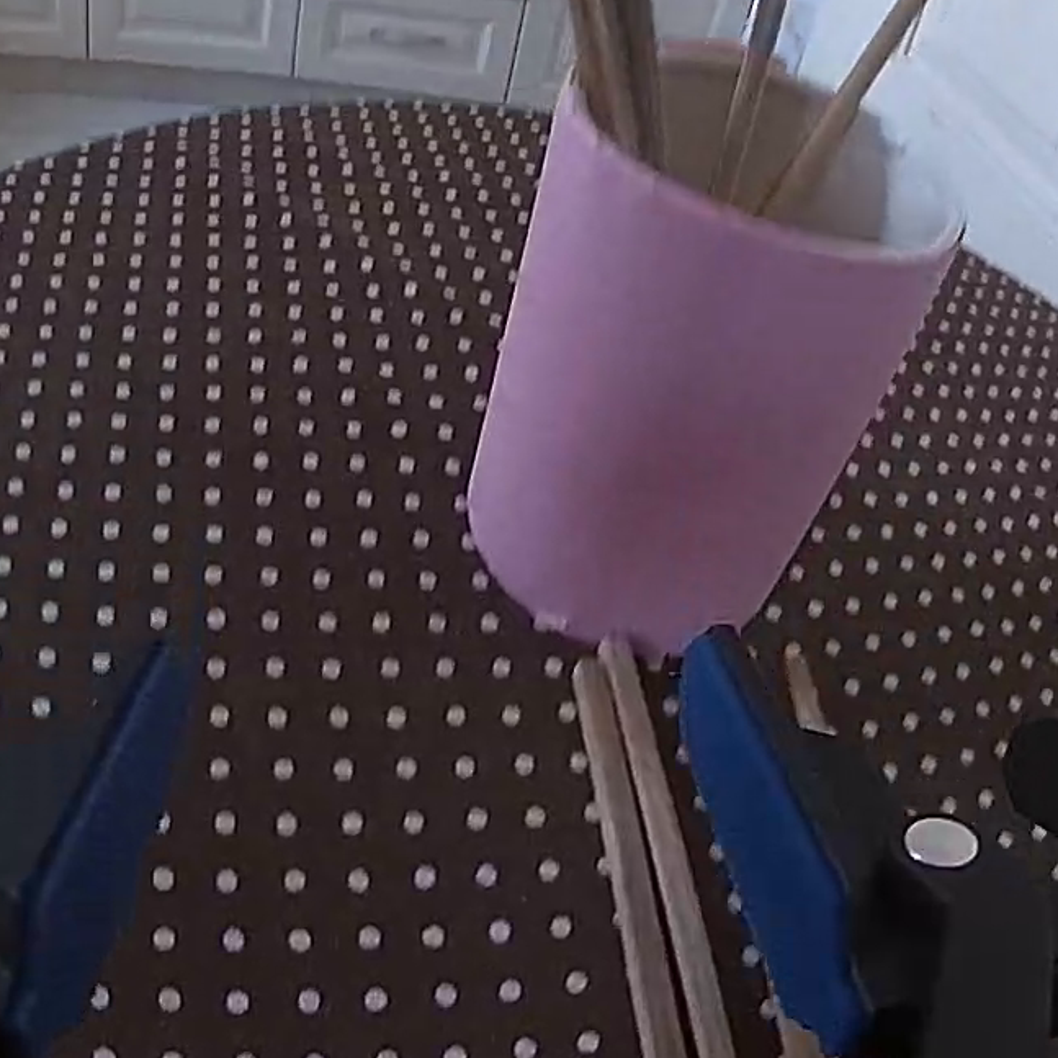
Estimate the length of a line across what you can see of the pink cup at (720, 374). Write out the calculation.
Real span ≈ 7.2 cm
Edges: (519, 281), (858, 439)
Apparent span = √((858 - 519)² + (439 - 281)²) = 374 px
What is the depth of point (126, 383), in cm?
25.6
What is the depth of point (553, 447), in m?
0.197
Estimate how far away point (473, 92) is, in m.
1.831
